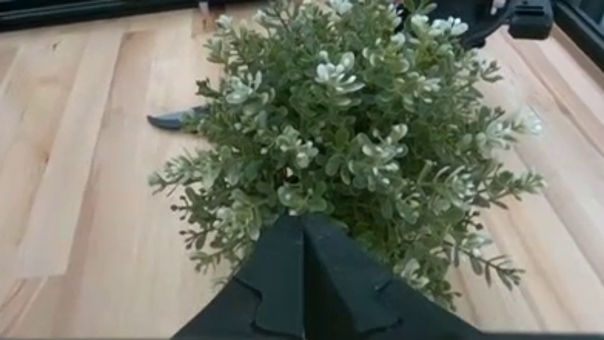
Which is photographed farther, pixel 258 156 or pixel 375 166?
pixel 258 156

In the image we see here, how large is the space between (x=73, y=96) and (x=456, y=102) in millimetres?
461

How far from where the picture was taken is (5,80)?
0.572m

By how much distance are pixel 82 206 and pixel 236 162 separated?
0.262m

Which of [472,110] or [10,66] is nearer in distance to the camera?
[472,110]

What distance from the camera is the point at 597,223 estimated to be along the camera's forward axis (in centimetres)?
41.4

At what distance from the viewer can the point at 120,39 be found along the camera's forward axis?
24.57 inches

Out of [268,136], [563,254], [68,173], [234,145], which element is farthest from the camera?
[68,173]

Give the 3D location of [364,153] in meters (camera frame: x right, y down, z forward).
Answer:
(0.025, -0.007, 0.206)

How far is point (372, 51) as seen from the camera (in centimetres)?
20.6

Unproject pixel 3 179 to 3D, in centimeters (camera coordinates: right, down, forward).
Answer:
(-29.0, 0.9, 45.8)

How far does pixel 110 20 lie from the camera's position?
0.660 meters

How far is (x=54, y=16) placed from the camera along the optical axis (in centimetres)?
65.2

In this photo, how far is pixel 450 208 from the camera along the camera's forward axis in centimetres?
22.1

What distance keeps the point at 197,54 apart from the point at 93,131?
0.164m

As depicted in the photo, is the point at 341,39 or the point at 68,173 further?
the point at 68,173

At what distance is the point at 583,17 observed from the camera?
0.585m

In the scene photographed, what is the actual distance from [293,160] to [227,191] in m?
0.046

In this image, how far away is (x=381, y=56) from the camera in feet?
0.672

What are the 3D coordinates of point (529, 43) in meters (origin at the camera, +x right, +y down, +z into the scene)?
(0.254, -0.143, 0.583)

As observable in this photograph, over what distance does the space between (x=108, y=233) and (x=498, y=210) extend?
0.325 metres

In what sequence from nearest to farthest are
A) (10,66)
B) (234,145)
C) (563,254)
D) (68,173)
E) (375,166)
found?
(375,166)
(234,145)
(563,254)
(68,173)
(10,66)

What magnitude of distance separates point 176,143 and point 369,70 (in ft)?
1.035
